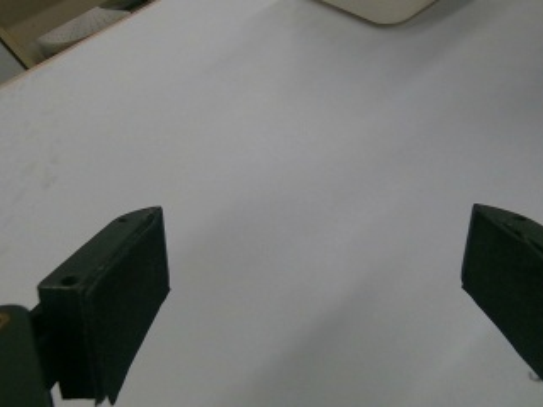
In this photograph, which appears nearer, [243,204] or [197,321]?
[197,321]

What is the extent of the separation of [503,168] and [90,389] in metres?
0.191

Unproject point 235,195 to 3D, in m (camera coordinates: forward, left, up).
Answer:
(0.209, 0.021, 0.004)

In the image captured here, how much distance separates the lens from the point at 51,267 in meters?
0.211

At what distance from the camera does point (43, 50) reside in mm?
1535

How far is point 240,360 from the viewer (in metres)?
0.155

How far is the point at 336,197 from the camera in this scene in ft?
0.628

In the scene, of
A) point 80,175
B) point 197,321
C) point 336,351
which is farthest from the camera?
point 80,175

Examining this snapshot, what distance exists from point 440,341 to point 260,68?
0.716ft

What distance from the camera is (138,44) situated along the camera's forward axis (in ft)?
1.134

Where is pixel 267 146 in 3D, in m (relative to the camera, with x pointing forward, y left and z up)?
(0.226, 0.003, 0.035)

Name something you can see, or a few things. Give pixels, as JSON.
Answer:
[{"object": "tray", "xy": [380, 5]}]

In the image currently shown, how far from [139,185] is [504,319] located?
0.678ft

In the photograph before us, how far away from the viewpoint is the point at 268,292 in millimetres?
170

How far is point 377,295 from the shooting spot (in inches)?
6.17

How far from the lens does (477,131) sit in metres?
0.195

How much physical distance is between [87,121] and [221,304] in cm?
20.4

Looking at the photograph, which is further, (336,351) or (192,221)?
(192,221)
